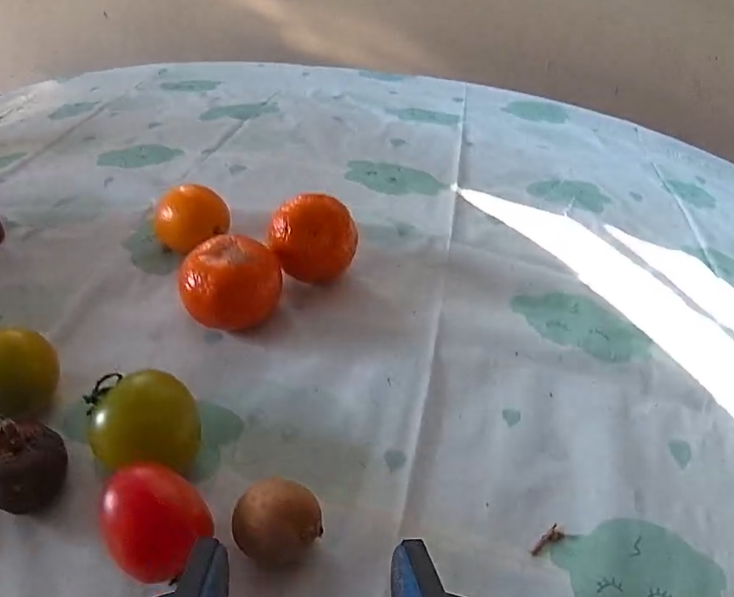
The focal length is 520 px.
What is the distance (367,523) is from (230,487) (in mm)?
46

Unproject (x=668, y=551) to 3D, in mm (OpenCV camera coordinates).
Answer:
(109, 80, 146)

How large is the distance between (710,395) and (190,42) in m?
0.823

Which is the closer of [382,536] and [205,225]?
[382,536]

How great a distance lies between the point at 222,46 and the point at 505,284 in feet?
2.260

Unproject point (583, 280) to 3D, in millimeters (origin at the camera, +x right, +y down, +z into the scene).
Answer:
(113, -14, 260)

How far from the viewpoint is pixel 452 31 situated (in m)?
0.657

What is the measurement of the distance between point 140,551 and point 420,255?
19.0 cm

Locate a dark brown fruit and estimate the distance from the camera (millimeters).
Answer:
(20, 464), 134 millimeters

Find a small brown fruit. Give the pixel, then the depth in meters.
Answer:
(276, 520), 0.128 meters

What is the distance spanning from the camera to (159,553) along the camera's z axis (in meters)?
0.116

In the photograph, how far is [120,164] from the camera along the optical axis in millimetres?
345

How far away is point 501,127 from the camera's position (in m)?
0.424

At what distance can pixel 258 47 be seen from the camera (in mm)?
730

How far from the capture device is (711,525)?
154 mm

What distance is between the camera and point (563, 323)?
231mm

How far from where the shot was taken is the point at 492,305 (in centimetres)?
23.5

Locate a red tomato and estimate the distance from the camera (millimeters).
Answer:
[154, 520], 117 millimeters

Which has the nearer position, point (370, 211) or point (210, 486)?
point (210, 486)

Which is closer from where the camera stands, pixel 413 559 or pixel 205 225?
pixel 413 559
